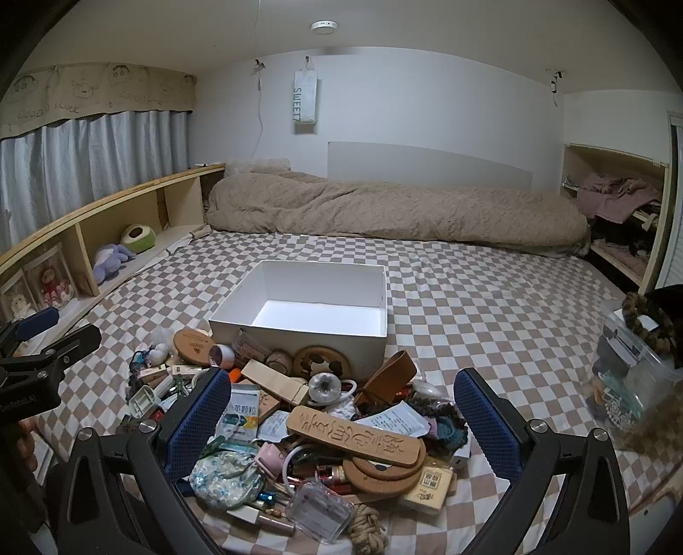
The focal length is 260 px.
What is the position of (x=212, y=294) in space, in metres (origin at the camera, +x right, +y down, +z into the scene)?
(-0.374, 0.004, 0.689)

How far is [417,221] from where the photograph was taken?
1024 mm

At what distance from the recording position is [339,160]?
1247 mm

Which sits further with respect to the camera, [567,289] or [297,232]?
[297,232]

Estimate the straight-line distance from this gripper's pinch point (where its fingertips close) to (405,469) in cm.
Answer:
22.9

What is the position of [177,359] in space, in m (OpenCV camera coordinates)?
(-0.322, 0.129, 0.425)

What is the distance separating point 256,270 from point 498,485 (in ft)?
2.122

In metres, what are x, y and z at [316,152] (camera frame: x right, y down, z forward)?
(-0.140, -0.739, 1.238)

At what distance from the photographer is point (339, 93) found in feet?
3.476

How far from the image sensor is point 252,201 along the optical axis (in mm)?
1090

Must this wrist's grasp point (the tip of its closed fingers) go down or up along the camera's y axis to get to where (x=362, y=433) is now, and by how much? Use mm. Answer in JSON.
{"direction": "down", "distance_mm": 136}

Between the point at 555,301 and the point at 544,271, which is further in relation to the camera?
the point at 544,271

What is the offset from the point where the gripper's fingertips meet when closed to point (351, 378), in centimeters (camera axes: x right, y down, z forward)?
(1.3, 10.6, 29.5)

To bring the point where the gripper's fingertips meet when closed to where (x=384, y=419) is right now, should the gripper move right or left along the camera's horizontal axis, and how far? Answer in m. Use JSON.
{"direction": "right", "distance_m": 0.054}

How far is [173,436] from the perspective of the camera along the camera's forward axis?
0.062m

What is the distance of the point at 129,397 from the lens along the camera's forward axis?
33.3 cm

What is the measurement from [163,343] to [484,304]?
2.567 feet

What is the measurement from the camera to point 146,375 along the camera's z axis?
363 mm

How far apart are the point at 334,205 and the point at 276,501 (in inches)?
42.45

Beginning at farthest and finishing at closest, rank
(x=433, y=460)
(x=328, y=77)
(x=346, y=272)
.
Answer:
(x=328, y=77)
(x=346, y=272)
(x=433, y=460)

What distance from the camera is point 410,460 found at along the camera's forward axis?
262 millimetres

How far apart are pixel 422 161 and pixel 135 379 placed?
4.647 ft

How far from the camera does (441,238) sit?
1.041 metres

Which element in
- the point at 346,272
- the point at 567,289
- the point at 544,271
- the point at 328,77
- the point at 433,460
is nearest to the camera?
the point at 433,460

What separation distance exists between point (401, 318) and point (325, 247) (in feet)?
1.581

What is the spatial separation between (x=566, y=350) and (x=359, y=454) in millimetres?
568

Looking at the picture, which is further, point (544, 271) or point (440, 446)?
point (544, 271)
